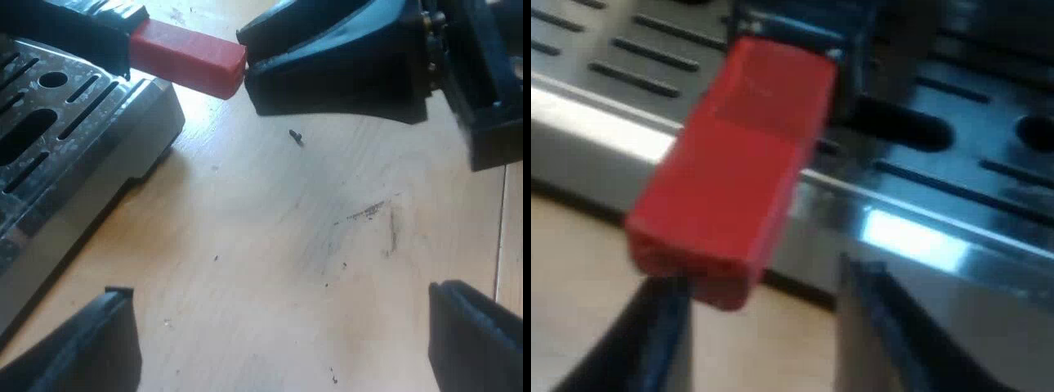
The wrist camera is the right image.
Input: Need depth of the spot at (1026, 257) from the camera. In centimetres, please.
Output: 24.1 centimetres.
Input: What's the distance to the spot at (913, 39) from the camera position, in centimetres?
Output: 30.6 centimetres.
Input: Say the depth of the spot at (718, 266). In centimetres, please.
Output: 12.9 centimetres.
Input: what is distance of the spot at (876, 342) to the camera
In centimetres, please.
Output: 9.7 centimetres.
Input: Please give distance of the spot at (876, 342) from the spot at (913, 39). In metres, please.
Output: 0.227 metres.
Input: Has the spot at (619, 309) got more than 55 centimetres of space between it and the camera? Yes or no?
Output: No.
